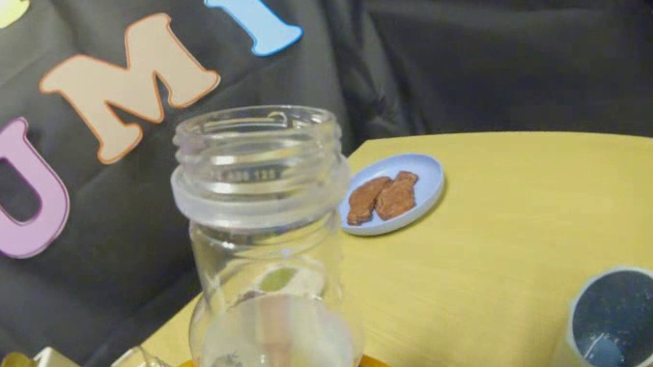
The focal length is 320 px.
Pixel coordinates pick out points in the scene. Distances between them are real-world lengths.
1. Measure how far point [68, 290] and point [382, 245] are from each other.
686 mm
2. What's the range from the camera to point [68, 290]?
501 mm
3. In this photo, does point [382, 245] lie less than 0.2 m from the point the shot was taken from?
no
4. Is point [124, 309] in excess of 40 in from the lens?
no
